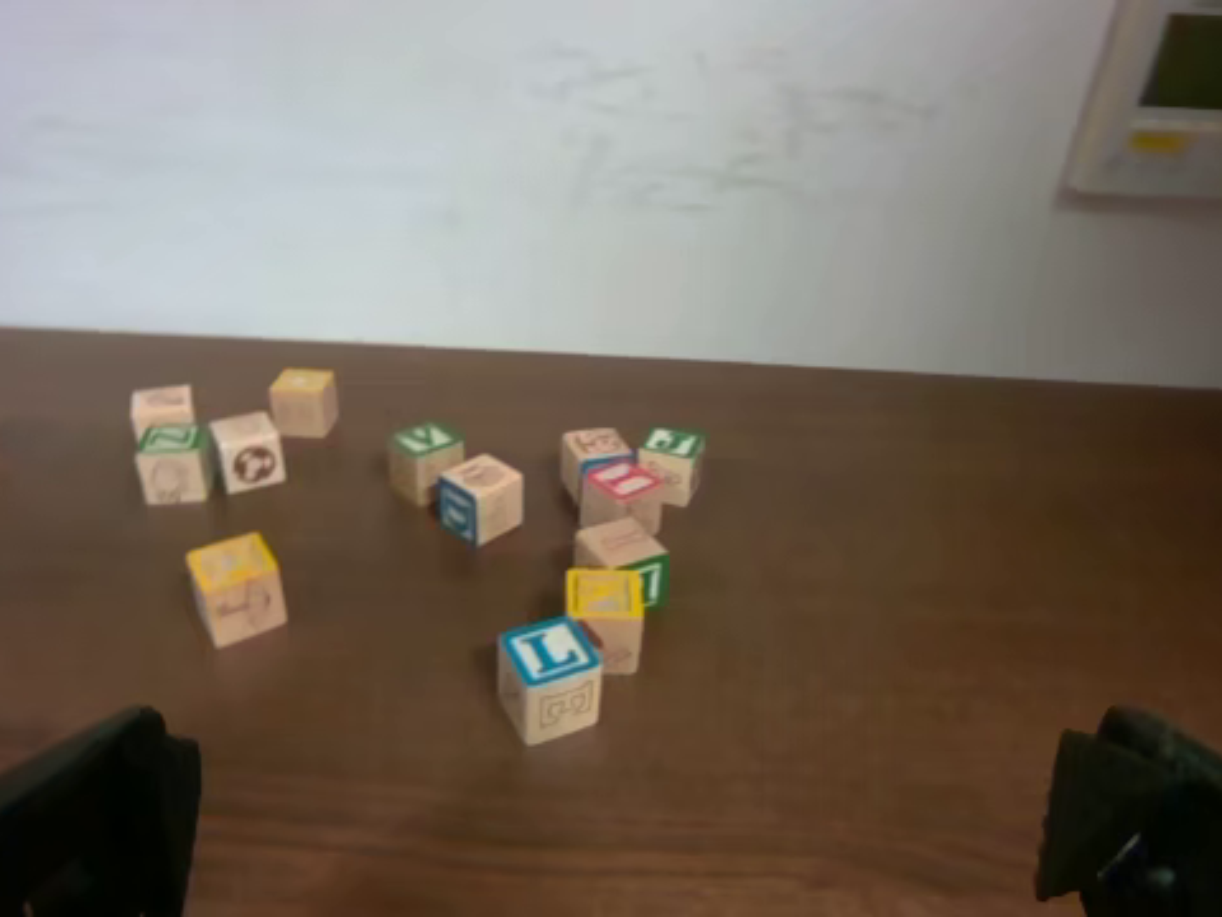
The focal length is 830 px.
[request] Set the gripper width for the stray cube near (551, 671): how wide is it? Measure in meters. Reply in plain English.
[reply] The stray cube near (551, 671) measures 0.039 metres across.
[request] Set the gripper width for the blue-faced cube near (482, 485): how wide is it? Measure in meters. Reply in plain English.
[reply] The blue-faced cube near (482, 485) measures 0.042 metres across.
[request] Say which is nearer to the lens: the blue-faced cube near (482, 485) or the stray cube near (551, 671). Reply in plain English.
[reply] Looking at the blue-faced cube near (482, 485) and the stray cube near (551, 671), what sits nearer the lens is the stray cube.
